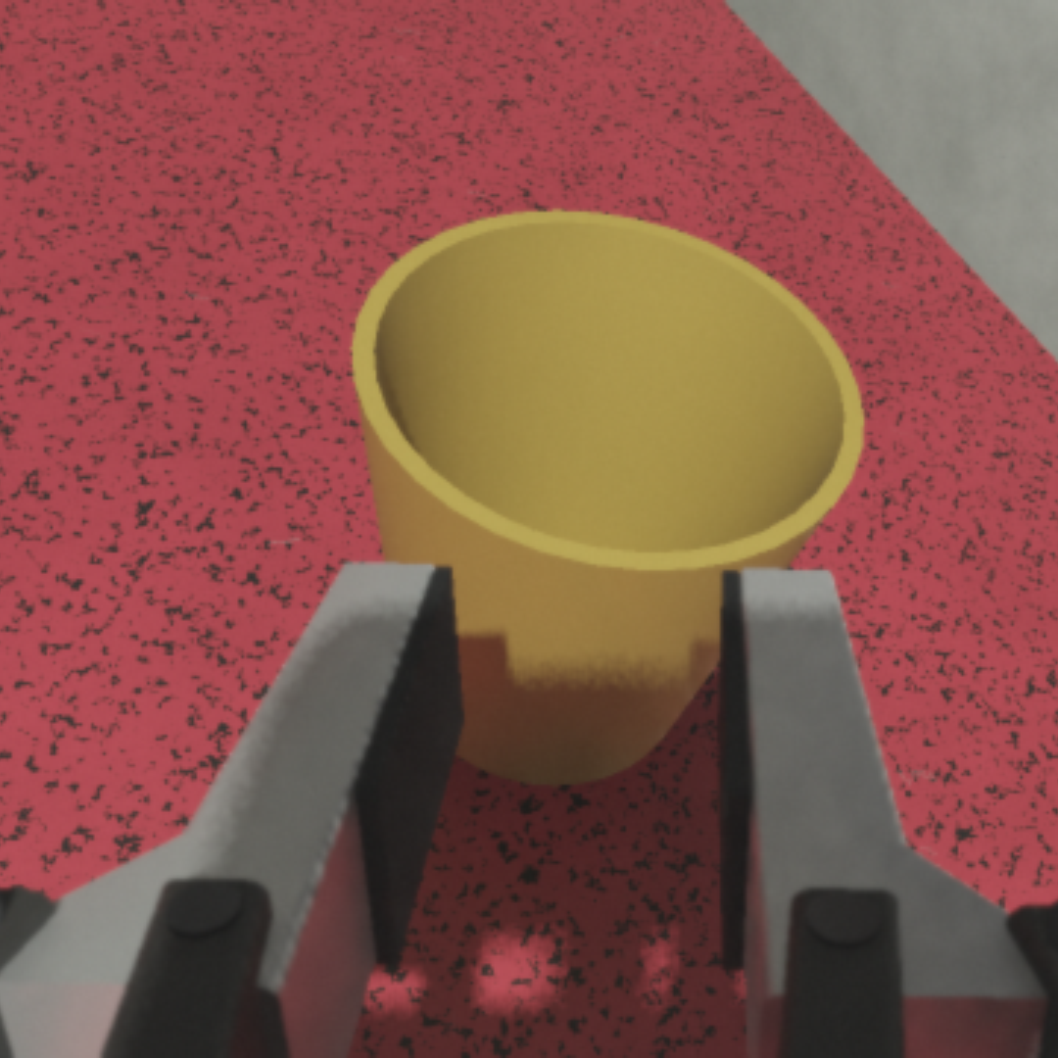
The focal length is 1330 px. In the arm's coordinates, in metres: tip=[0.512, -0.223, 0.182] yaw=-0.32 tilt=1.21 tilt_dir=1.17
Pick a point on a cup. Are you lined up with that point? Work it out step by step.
Cup: pixel (595, 445)
Spot straight below the gripper: (482, 1025)
Offset right in the image ≈ 0.006 m
Offset up in the image ≈ 0.098 m
Image right, in the arm's axes = (cos(yaw), sin(yaw)) = (cos(-0.32), sin(-0.32)) = (0.949, -0.315)
Image up, in the arm's axes = (-sin(yaw), cos(yaw)) = (0.315, 0.949)
Move = offset right · image right + offset up · image up = 0.006 · (0.949, -0.315) + 0.098 · (0.315, 0.949) = (0.037, 0.091) m
Target = tip + move = (0.512, -0.223) + (0.037, 0.091) = (0.549, -0.132) m
Distance to move = √(0.037² + 0.091²) = 0.098 m
Lined up (within 0.02 m)? 0.098 ≥ 0.02, so no
